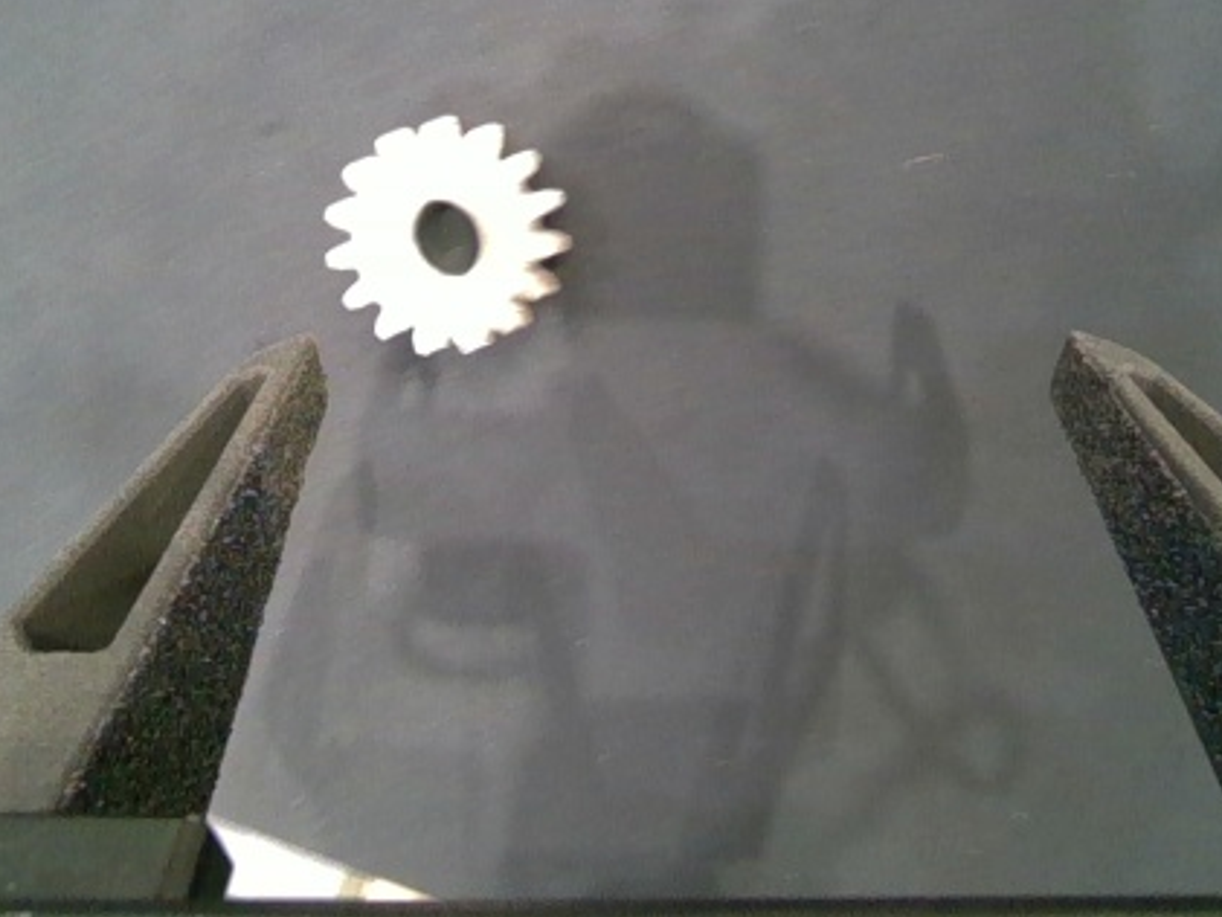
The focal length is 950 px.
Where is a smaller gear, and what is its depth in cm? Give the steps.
Location: (448, 236)
Endpoints: (389, 135), (501, 332)
Size in pixels = √((501 - 389)² + (332 - 135)²) = 227 px
True size ≈ 4.1 cm
Depth = focal length · true size / size in pixels = 950 · 4.1 / 227 = 17.2 cm
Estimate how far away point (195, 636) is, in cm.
8.6
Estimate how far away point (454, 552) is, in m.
0.215
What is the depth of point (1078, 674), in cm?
21.9
